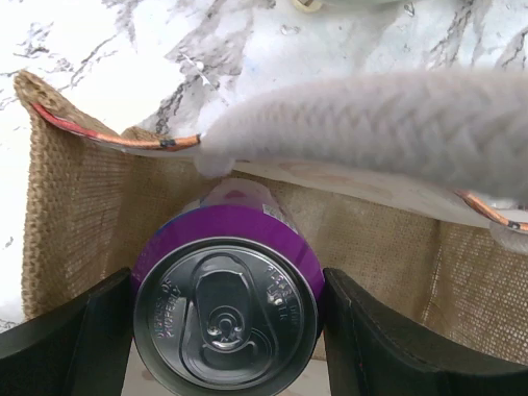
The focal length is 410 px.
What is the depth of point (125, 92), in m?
0.249
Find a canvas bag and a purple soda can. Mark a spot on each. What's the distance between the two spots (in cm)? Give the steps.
Canvas bag: at (478, 283), depth ~ 20.5 cm
Purple soda can: at (228, 281), depth ~ 12.0 cm
Offset in the image plane ~ 12.2 cm
Depth offset = 20.5 - 12.0 = 8.5 cm
Total distance = sqrt(offset in the image plane**2 + depth offset**2) = sqrt(12.2**2 + 8.5**2) = 14.9 cm
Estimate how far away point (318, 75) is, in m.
0.259
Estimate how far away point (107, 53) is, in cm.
24.5
